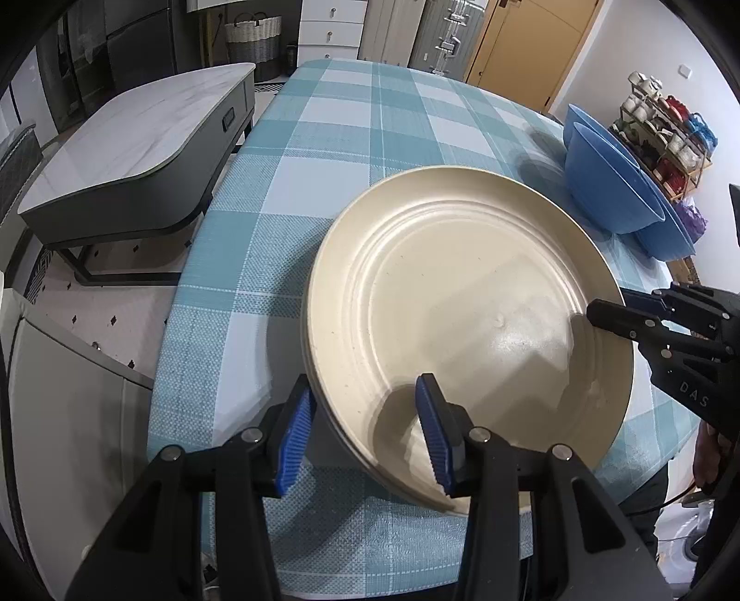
> Am I right that the blue checked tablecloth at (324, 139) is closer to the camera than pixel (523, 422), or not? Write 1 for yes and 0 for no.
0
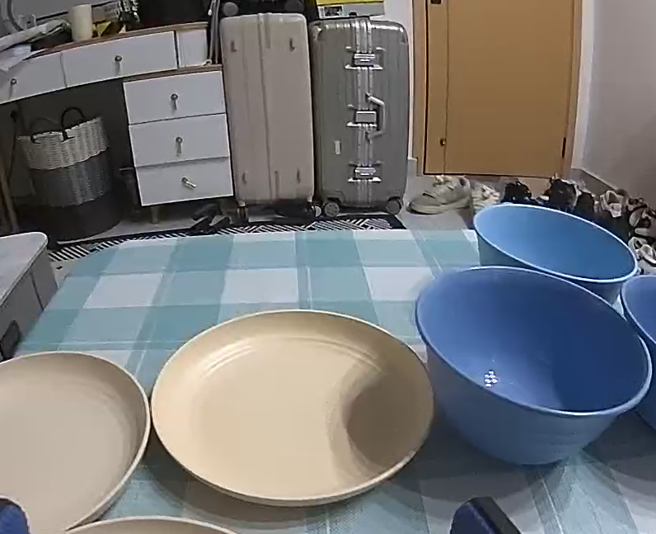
> Am I right that pixel (320, 140) is closer to the camera than the desk at (213, 276), or not? Write 1 for yes and 0 for no.
0
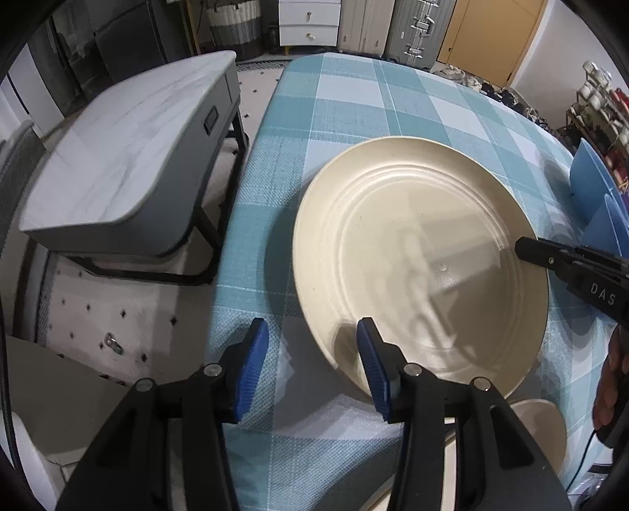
> Am I right that the cream plate at (425, 252) is closer to the camera than the grey marble-topped side table at (130, 157), or not? Write 1 for yes and 0 for no.
1
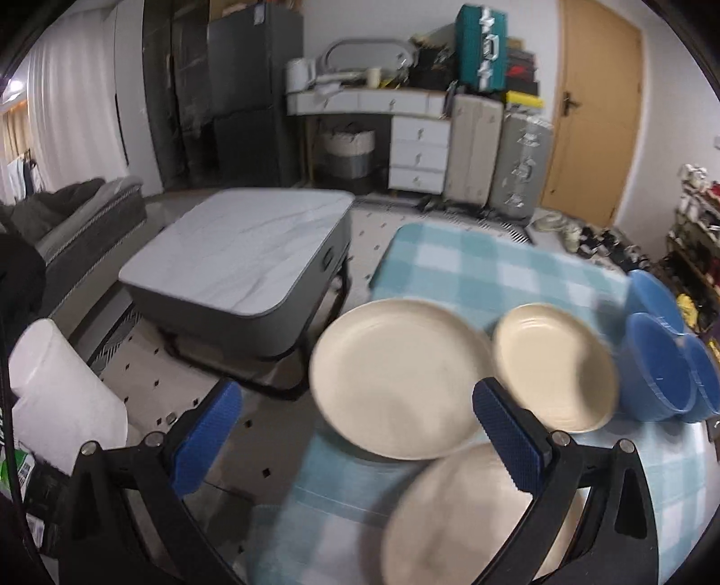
> Am I right that the low grey coffee table at (238, 252) is closer to the camera than pixel (376, 298), or not? Write 1 for yes and 0 for no.
0
